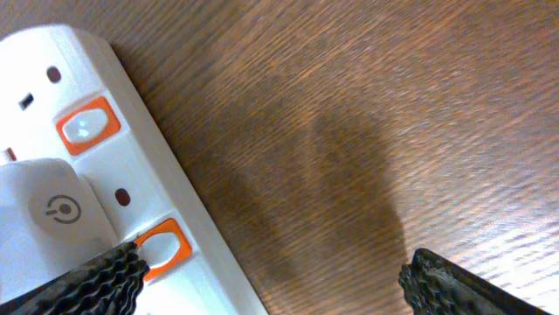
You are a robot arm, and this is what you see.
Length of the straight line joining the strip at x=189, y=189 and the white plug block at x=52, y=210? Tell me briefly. The distance is about 4.6cm.
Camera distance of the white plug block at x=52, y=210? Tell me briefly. Maybe 8.2cm.
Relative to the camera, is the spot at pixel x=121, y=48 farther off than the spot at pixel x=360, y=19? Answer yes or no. yes
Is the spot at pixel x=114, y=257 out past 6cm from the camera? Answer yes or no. yes
